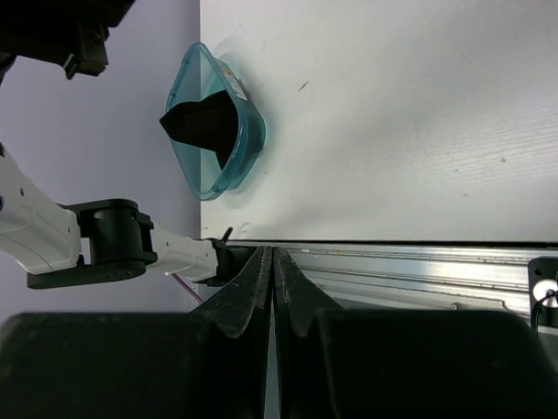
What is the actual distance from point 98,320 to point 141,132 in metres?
0.983

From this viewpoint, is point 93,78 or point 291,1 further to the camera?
point 93,78

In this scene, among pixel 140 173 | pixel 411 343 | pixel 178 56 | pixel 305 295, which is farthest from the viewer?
pixel 178 56

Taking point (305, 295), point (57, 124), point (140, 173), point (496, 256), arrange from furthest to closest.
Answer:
point (140, 173)
point (57, 124)
point (496, 256)
point (305, 295)

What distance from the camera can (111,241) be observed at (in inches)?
16.53

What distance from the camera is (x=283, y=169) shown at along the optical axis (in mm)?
714

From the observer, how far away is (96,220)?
1.413 feet

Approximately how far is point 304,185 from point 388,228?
0.192 m

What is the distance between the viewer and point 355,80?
580 millimetres

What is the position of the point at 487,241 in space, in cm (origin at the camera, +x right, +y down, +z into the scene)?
(24.8, 3.8, 42.9)

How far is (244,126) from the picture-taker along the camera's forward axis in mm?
688

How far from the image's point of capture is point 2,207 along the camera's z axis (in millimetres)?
258

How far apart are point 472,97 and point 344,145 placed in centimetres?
20.3

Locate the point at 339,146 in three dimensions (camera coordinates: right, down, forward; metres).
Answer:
(0.101, -0.106, 0.604)

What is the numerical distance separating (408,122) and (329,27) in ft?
0.816

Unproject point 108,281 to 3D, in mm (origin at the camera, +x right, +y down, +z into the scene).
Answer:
(-209, 88, 438)

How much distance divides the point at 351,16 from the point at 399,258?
399 millimetres

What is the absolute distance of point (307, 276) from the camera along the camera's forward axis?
0.656m

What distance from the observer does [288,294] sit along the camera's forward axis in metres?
0.092

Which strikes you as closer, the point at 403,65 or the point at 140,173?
the point at 403,65

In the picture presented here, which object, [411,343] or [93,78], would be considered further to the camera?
[93,78]

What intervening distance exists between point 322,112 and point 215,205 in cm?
39.8

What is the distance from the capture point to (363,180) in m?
0.567
